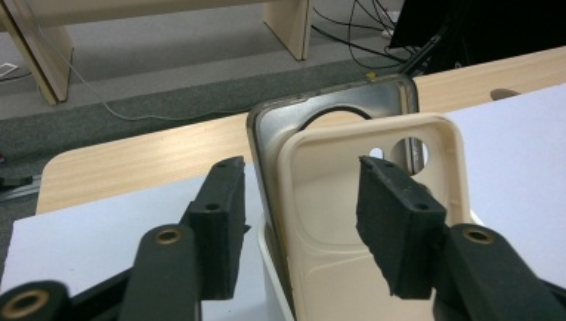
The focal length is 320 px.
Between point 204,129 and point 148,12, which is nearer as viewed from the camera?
point 204,129

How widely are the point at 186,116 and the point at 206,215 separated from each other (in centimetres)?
139.4

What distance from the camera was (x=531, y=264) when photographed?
0.236 m

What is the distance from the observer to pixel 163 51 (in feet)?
5.841

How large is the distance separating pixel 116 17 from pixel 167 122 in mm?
483

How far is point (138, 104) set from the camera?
1438 millimetres

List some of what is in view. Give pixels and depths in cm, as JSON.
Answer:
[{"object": "metal plate", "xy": [274, 130], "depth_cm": 12.7}, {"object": "cream case", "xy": [348, 227], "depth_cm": 14.3}]

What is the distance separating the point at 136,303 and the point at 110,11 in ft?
5.105

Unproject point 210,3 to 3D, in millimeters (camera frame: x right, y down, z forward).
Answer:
(-321, -693, 1403)

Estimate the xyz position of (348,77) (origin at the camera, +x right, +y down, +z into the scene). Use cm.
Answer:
(33.5, -42.8, 166.5)

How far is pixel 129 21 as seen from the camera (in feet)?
6.617

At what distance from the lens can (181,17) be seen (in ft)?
6.880

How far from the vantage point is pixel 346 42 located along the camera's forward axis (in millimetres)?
1913

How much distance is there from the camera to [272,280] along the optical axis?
0.403 feet

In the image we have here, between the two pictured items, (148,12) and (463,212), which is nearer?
(463,212)

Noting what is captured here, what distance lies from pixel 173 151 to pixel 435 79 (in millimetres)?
363

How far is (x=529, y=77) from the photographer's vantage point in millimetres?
461

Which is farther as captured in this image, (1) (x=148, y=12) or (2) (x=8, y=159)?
(1) (x=148, y=12)
